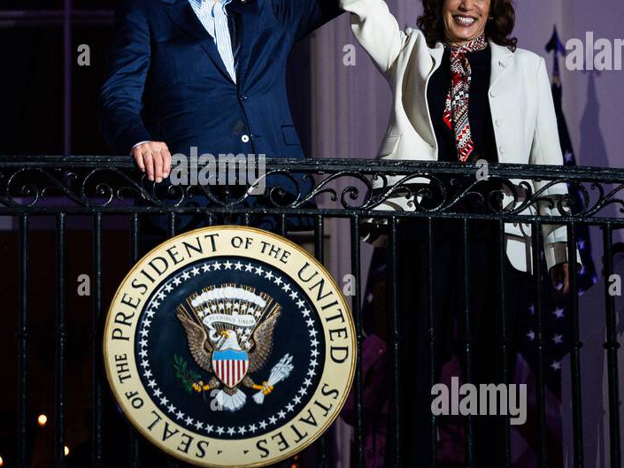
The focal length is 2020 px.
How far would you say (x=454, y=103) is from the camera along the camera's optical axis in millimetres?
7155

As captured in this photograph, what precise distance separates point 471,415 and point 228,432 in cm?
81

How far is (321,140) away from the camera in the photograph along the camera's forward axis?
10572 millimetres

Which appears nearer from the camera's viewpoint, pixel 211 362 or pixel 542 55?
pixel 211 362

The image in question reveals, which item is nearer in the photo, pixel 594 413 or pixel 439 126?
pixel 439 126

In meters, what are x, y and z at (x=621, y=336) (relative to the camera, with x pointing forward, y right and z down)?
(8.70, 1.32, 0.44)

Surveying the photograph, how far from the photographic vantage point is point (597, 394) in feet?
30.1

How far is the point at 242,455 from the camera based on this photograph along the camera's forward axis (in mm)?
6512

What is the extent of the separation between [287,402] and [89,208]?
93cm

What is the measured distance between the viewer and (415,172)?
6.83 meters

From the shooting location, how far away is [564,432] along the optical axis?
375 inches

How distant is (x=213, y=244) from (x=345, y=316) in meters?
0.49

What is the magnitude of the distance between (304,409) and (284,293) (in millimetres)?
383

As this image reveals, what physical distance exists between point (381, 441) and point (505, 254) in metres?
2.70

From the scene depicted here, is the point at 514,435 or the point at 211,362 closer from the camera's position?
the point at 211,362

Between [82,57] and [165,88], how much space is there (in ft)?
12.4

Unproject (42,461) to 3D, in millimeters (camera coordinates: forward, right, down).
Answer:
(10008, -1339, 1130)

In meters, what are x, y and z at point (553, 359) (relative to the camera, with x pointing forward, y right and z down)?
(9.55, 1.13, 0.59)

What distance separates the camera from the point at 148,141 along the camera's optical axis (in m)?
6.64

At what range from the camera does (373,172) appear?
269 inches

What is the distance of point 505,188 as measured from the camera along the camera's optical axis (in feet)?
23.7
